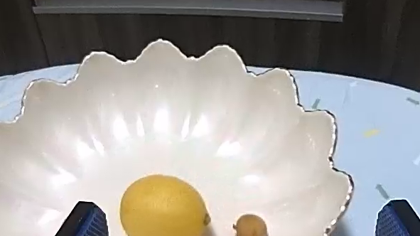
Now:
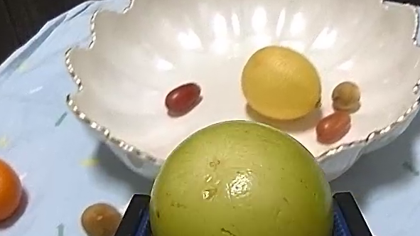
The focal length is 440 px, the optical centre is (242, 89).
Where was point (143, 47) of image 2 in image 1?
[39, 157]
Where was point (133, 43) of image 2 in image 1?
[28, 155]
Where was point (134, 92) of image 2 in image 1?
[31, 214]
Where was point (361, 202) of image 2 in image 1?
out of view
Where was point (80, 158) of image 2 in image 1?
out of view
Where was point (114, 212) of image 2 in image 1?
out of view
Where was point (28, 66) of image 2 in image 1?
out of view
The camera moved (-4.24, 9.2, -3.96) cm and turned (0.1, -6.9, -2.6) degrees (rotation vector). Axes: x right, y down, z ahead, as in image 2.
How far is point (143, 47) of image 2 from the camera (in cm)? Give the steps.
In image 1: (39, 157)
Lens distortion: too large to triangulate
Depth ≈ 40.1 cm
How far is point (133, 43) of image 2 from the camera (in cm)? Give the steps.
In image 1: (28, 155)
Lens distortion: too large to triangulate
Depth ≈ 39.4 cm
